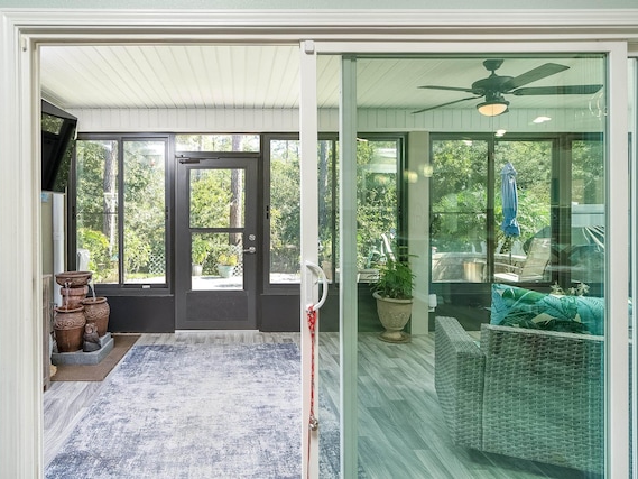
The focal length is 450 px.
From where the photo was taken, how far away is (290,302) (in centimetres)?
540

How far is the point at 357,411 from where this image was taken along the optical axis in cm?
161

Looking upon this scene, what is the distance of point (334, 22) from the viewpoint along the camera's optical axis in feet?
5.01

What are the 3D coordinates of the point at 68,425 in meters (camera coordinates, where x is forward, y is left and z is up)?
(2.87, 1.60, -1.19)

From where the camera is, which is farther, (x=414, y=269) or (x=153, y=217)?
(x=153, y=217)

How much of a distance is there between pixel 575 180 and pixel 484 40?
1.96 ft

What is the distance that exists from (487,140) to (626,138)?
49cm

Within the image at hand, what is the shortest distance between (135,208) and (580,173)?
4.80 meters

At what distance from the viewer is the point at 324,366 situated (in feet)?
5.31

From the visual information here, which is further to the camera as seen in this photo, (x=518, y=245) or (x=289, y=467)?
(x=289, y=467)

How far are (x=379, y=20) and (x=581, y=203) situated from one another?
0.97m

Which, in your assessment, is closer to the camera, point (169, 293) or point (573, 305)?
point (573, 305)

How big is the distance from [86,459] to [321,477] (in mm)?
1564

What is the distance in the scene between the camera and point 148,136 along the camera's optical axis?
17.3 ft

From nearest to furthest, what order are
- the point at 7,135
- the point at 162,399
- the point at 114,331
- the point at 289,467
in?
the point at 7,135
the point at 289,467
the point at 162,399
the point at 114,331

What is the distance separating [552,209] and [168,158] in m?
4.60

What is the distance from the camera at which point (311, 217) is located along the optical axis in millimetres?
1587

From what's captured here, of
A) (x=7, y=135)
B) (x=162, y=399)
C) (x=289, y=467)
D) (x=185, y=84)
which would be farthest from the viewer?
(x=185, y=84)

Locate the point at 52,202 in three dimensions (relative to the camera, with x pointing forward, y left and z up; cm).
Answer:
(500, 298, 41)

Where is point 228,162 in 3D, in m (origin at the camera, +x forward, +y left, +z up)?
(5.38, 1.09, 0.93)

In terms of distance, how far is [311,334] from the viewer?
160 centimetres

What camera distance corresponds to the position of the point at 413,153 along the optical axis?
160 centimetres

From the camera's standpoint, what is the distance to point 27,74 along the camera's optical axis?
1.53 meters
